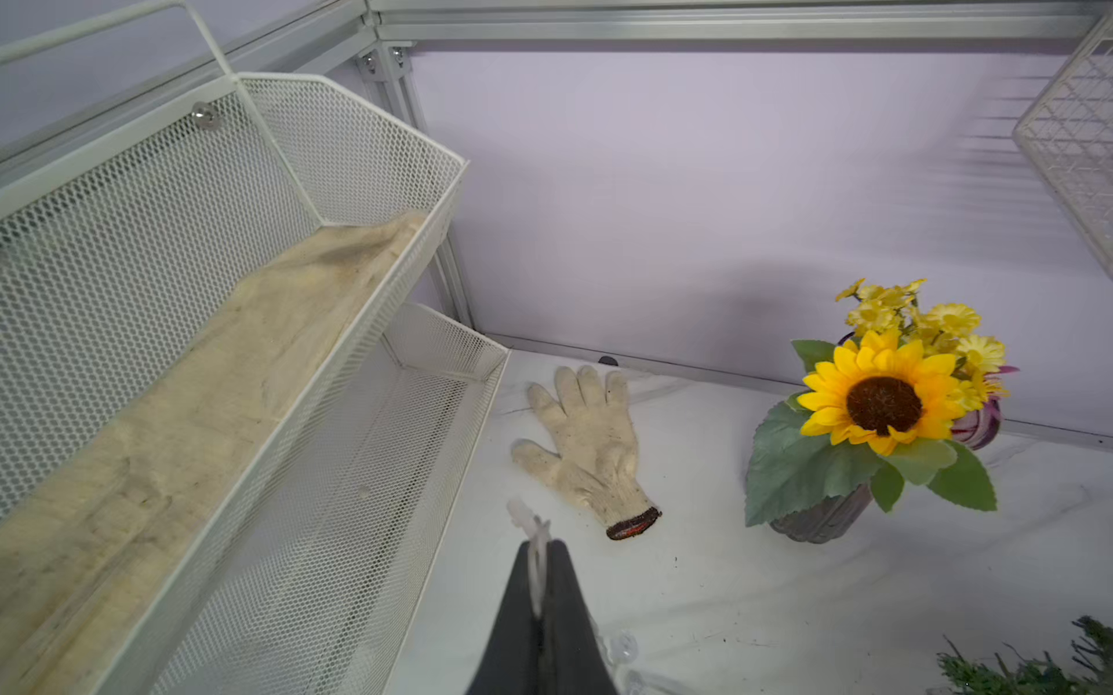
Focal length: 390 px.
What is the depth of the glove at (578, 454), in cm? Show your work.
Real size: about 19.2 cm
Opposite edges: (556, 369), (596, 519)
Size in the image = sqrt((596 - 556)^2 + (519 - 369)^2) = 155 px
Distance = focal length * real size / size in the image = 390 * 19.2 / 155 = 48.3 cm
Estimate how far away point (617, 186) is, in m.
0.406
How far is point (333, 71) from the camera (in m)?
0.321
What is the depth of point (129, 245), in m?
0.189
